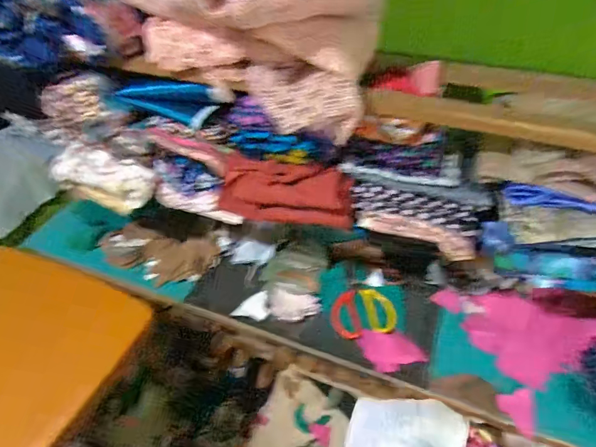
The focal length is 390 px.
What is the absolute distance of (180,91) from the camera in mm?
680

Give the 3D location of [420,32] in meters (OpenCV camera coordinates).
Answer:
(0.191, -0.297, 0.613)

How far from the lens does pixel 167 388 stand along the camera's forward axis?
1.264 meters

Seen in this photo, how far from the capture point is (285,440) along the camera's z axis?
1.316m

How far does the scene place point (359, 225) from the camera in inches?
25.48

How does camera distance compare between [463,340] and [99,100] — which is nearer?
[99,100]

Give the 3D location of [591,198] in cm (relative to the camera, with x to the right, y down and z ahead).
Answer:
(39.2, -3.3, 52.3)

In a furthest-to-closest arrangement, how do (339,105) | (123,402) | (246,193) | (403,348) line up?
(123,402), (403,348), (246,193), (339,105)

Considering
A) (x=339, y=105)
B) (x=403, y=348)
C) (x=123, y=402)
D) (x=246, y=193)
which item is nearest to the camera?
(x=339, y=105)

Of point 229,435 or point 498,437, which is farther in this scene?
point 229,435

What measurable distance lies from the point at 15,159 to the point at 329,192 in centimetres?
96.4

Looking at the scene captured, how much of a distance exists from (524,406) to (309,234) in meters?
0.533

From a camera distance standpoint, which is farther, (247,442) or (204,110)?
(247,442)

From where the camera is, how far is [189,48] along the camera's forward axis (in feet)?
2.027

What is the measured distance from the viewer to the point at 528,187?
1.829 ft

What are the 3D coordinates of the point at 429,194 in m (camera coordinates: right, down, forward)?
(0.207, -0.045, 0.619)

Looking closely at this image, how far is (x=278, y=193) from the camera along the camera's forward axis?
25.50 inches

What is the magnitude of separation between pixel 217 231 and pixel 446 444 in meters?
0.694

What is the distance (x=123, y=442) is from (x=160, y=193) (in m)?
0.864

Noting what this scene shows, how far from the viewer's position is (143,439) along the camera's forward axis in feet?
3.956

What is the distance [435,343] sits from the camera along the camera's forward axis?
0.845 m

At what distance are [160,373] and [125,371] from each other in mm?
107

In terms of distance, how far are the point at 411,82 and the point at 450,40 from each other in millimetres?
84
